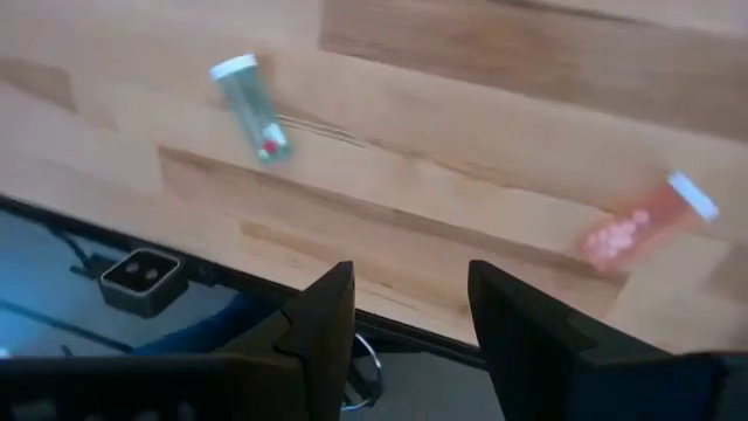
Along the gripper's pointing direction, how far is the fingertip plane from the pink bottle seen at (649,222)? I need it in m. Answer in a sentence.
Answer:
Projected onto the approach axis, the distance from the fingertips to the pink bottle seen at (649,222) comes to 0.10 metres.
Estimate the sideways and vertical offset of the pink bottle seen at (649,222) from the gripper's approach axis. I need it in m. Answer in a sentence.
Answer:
The gripper should go 0.14 metres to the right and 0.03 metres down.
